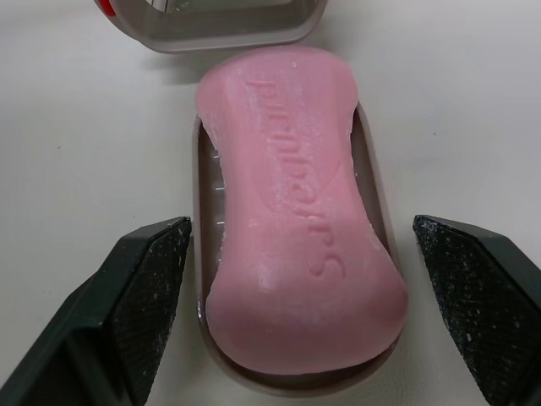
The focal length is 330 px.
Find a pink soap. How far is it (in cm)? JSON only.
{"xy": [300, 228], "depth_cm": 7.8}
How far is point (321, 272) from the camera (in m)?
0.074
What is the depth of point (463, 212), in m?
0.104
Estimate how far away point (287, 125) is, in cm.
9.0
